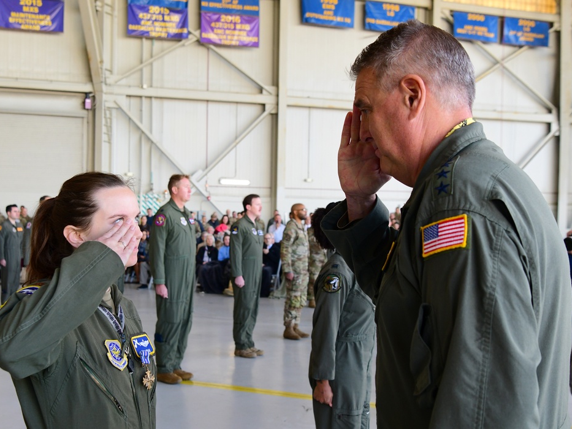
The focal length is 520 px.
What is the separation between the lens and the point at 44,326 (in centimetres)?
126

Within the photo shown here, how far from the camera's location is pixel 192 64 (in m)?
13.8

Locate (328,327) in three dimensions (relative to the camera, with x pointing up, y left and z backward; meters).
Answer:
(-0.58, -0.22, -2.66)

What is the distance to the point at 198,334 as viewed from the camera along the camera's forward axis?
6.98 m

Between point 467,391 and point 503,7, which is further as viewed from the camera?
point 503,7

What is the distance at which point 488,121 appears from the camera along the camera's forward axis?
49.7 ft

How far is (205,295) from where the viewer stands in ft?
35.6

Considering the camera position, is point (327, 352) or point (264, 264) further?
point (264, 264)

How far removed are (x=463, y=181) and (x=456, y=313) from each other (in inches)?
9.3

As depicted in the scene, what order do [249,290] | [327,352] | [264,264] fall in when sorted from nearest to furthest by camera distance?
[327,352]
[249,290]
[264,264]

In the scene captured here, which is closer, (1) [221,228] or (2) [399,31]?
(2) [399,31]

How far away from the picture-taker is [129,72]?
13375 mm

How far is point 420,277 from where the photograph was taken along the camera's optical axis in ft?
3.20

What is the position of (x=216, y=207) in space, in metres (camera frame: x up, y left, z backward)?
(0.19, 1.88, -13.99)

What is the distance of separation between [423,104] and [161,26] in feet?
44.6

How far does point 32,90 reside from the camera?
519 inches

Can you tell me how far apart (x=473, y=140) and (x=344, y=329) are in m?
1.86

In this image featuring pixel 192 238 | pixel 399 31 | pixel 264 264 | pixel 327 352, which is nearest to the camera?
pixel 399 31

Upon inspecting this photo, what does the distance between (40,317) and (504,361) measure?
41.0 inches

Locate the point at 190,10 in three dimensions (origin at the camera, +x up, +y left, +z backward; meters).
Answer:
(5.39, 2.52, -13.62)

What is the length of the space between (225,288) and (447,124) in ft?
33.7

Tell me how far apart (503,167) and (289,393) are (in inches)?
161

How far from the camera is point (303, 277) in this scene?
7.42m
